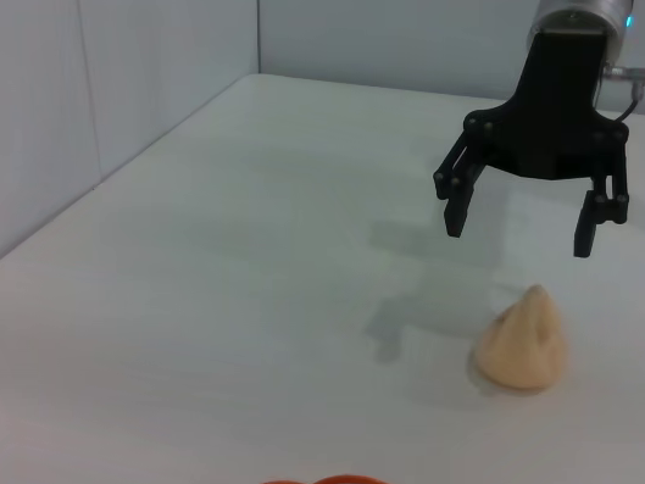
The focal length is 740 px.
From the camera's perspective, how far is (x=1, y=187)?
564 millimetres

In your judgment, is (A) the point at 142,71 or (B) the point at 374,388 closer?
(B) the point at 374,388

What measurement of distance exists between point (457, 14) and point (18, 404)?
27.54 inches

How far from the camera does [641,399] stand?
461 mm

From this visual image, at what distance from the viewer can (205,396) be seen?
1.459 ft

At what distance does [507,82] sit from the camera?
0.942 meters

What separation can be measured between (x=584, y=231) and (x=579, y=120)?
0.075 m

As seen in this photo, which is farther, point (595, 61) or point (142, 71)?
point (142, 71)

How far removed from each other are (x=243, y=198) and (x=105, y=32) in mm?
187

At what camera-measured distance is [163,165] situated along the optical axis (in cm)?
73.4

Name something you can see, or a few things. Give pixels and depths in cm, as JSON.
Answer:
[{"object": "pastry", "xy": [522, 341], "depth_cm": 46.8}]

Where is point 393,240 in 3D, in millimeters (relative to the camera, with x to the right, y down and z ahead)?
(59, -1, 621)

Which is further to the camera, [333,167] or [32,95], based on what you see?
[333,167]

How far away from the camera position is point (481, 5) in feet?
2.973

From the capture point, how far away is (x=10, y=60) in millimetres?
547

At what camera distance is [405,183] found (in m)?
0.722

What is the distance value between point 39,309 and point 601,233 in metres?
0.460

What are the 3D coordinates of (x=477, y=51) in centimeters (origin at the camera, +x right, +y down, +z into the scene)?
(19.3, -23.8, 93.3)
